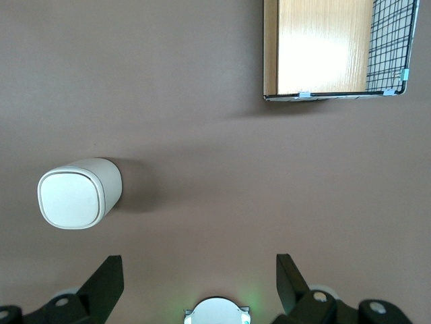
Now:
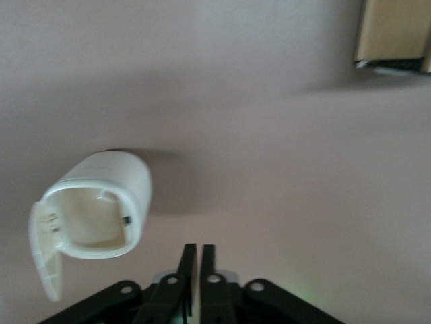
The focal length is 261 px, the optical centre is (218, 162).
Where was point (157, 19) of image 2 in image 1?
[130, 70]
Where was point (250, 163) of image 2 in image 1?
[197, 170]
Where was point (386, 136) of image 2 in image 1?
[298, 150]
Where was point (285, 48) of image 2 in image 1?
[214, 87]
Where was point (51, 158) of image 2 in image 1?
[53, 163]
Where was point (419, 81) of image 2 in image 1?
[314, 109]
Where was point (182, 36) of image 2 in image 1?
[146, 81]
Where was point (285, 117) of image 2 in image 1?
[220, 135]
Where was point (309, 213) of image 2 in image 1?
[248, 214]
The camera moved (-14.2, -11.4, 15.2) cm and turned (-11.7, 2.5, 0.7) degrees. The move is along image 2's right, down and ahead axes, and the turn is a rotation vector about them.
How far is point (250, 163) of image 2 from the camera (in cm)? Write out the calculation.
In image 1: (197, 170)
Lens distortion: small
Corrected for the turn = (197, 170) rotated by (11.7, -2.5, -0.7) degrees = (185, 116)
Shift in x = 185 - 250 = -65 px
Pixels from centre = 185 - 218 = -33 px
Depth = (focal length * move right - pixels from centre * move ahead) / shift = (261 * (-14.2) - (-33) * 15.2) / (-65) = (-3706.2 - (-501.6)) / (-65) = -3204.6 / (-65) = 49.3 cm
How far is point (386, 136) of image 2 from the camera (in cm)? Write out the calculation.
In image 1: (298, 150)
Lens distortion: small
Corrected for the turn = (298, 150) rotated by (11.7, -2.5, -0.7) degrees = (287, 95)
Shift in x = 287 - 386 = -99 px
Pixels from centre = 287 - 218 = 69 px
Depth = (focal length * move right - pixels from centre * move ahead) / shift = (261 * (-14.2) - 69 * 15.2) / (-99) = (-3706.2 - 1048.8) / (-99) = -4755 / (-99) = 48.0 cm
